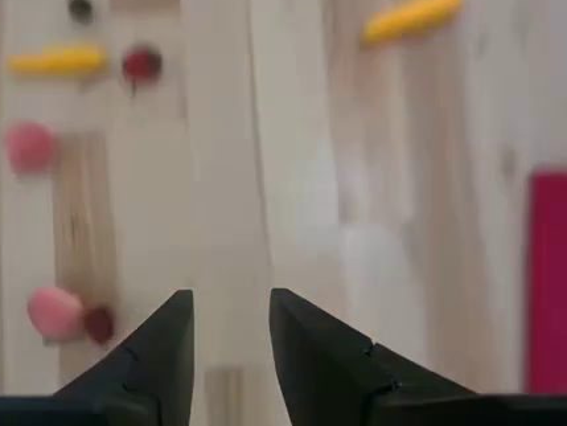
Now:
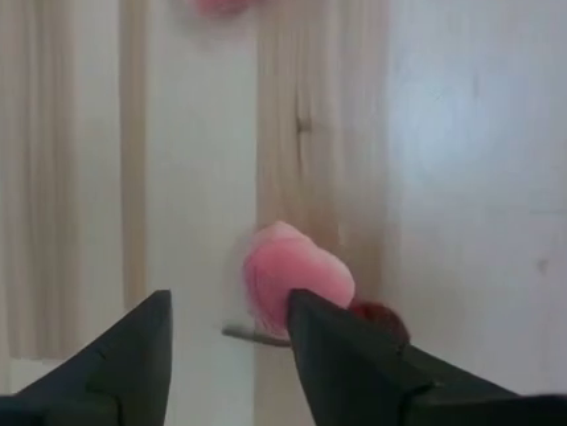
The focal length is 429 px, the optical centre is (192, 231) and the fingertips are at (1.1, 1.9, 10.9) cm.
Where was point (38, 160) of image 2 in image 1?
out of view
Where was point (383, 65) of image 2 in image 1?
[110, 194]
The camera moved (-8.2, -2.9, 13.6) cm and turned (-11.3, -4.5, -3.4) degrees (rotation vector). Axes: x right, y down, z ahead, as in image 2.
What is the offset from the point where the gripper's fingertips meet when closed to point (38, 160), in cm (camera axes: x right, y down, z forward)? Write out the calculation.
Same point in image 1: out of view, so can't triangulate
Depth: about 14.0 cm
Right of the camera = (x - centre x) * depth / focal length = (38 - 192) * 14.0 / 429 = -5.0 cm
Down from the camera = (y - centre y) * depth / focal length = (160 - 231) * 14.0 / 429 = -2.3 cm
From the fingertips = (right, down, depth) - fingertips = (-5.0, -2.3, 14.0) - (1.1, 1.9, 10.9) = (-6.1, -4.2, 3.1) cm
Between the fingers? no
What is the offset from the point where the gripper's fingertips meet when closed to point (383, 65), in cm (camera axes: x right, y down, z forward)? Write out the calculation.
Same point in image 1: (110, 194)
Lens distortion: small
Without the rotation = (110, 194) rotated by (11.3, 4.5, 3.4) degrees = (147, 103)
Parallax in x = 147 - 383 = -236 px
Pixels from centre = 147 - 192 = -45 px
Depth = (focal length * move right - pixels from centre * move ahead) / parallax = (429 * (-8.2) - (-45) * 13.6) / (-236) = (-3517.8 - (-612)) / (-236) = -2905.8 / (-236) = 12.3 cm
Right of the camera = (x - centre x) * depth / focal length = (383 - 192) * 12.3 / 429 = 5.5 cm
Down from the camera = (y - centre y) * depth / focal length = (65 - 231) * 12.3 / 429 = -4.8 cm
From the fingertips = (right, down, depth) - fingertips = (5.5, -4.8, 12.3) - (1.1, 1.9, 10.9) = (4.4, -6.7, 1.4) cm
Between the fingers? no
